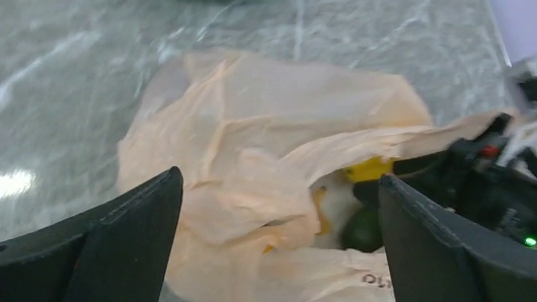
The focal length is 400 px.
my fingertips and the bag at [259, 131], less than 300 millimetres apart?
yes
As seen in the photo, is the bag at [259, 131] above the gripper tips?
yes
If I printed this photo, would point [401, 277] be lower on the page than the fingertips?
yes
